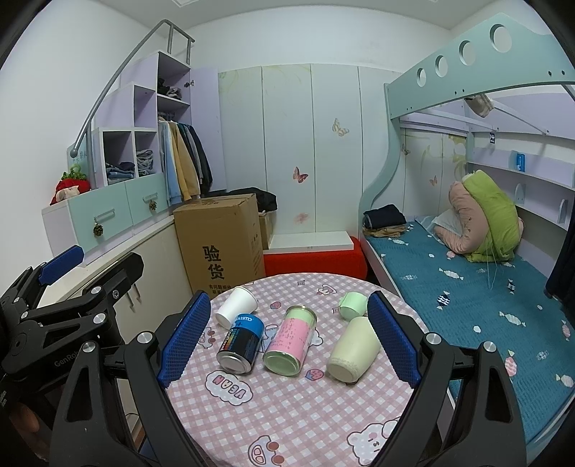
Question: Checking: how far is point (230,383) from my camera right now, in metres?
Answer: About 0.323 m

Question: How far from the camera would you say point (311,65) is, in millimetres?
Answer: About 1431 mm

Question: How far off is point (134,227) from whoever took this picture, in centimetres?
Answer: About 97.7 cm

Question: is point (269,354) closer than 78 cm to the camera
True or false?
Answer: True

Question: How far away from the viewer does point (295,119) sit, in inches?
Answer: About 63.2 in

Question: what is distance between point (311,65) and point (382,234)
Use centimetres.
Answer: About 148.4 cm

